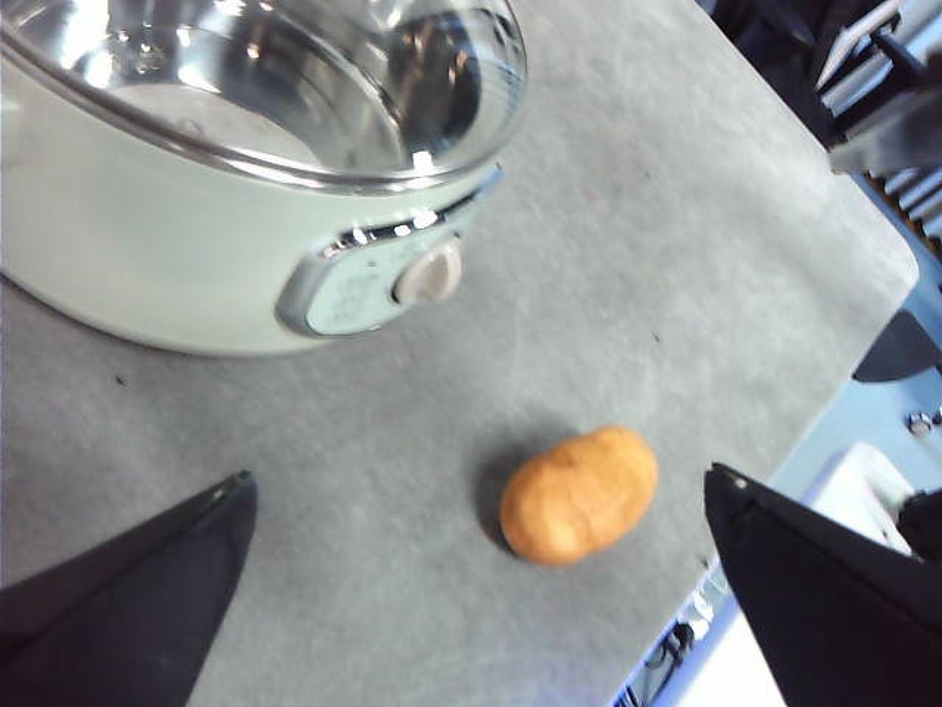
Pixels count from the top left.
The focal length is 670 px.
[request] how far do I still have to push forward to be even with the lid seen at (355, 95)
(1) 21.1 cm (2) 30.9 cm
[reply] (2) 30.9 cm
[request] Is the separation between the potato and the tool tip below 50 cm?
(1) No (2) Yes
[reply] (2) Yes
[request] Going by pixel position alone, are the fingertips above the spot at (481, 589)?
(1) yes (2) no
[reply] (1) yes
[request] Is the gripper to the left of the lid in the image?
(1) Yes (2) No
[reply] (2) No
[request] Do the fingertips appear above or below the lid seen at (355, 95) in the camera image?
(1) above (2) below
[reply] (2) below
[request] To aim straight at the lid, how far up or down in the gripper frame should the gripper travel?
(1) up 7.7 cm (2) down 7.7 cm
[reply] (1) up 7.7 cm
